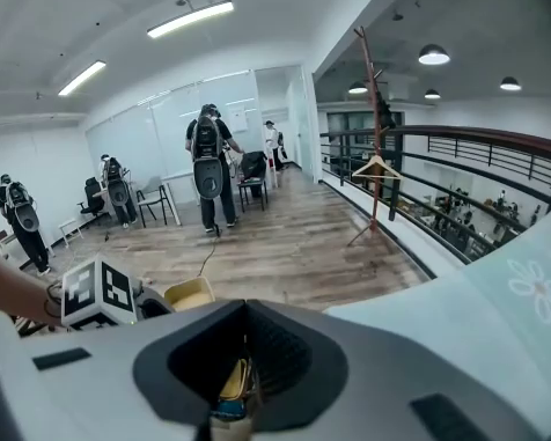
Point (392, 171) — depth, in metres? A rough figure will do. ~1.1 meters
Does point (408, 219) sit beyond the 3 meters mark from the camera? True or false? false
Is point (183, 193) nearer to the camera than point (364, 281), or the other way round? point (364, 281)
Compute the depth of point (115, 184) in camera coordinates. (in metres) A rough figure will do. ~2.2 meters
